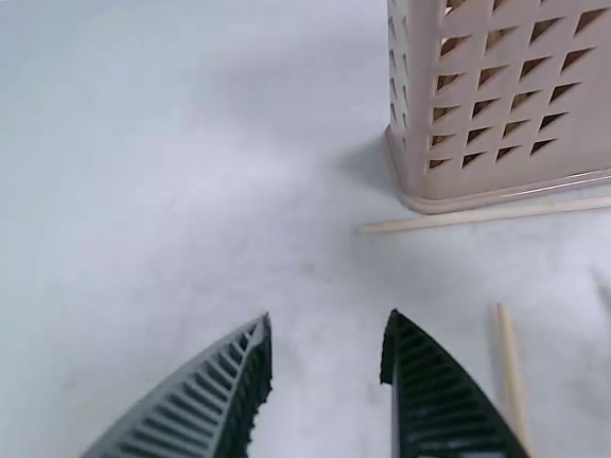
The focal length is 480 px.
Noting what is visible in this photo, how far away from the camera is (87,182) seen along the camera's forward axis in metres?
0.294

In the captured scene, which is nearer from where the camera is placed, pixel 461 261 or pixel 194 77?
pixel 461 261

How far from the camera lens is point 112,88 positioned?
34.4cm

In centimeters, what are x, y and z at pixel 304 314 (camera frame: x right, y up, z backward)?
(0.0, -3.9, -21.9)

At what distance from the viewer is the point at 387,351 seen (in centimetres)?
12.1

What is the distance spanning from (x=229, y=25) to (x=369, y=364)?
27.6cm

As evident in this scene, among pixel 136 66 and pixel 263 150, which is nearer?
pixel 263 150

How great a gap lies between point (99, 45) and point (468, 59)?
31.5 cm

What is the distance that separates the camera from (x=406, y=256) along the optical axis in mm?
227

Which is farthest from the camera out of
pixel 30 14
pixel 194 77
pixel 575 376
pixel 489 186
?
pixel 30 14

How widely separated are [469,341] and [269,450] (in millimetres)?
92

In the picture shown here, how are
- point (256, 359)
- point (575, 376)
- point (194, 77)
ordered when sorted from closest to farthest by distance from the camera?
1. point (256, 359)
2. point (575, 376)
3. point (194, 77)

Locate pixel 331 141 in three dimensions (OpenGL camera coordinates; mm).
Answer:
(15, 50, -277)

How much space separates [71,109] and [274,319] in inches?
9.01

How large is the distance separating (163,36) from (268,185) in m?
0.182

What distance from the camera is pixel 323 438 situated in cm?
18.8

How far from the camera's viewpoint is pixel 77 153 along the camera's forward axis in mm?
311

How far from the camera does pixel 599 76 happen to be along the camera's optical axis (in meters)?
0.184

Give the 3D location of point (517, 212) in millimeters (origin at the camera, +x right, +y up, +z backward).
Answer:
(100, 8, -230)

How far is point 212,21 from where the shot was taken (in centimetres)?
36.8

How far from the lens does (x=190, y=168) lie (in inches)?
11.25

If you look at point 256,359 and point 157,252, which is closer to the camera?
point 256,359

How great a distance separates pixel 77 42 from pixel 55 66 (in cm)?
2.9
